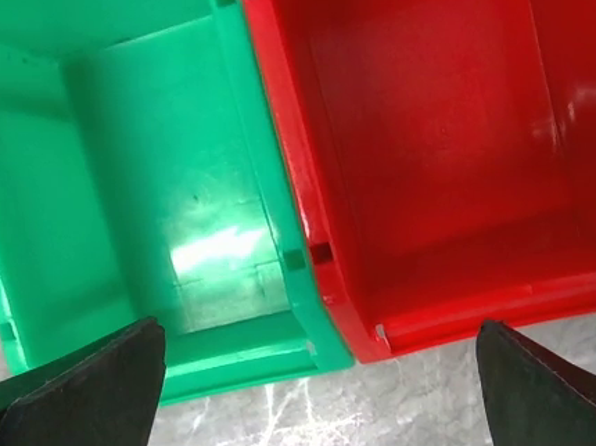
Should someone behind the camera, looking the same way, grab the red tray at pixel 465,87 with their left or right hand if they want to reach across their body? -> left
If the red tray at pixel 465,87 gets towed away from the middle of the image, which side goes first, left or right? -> right
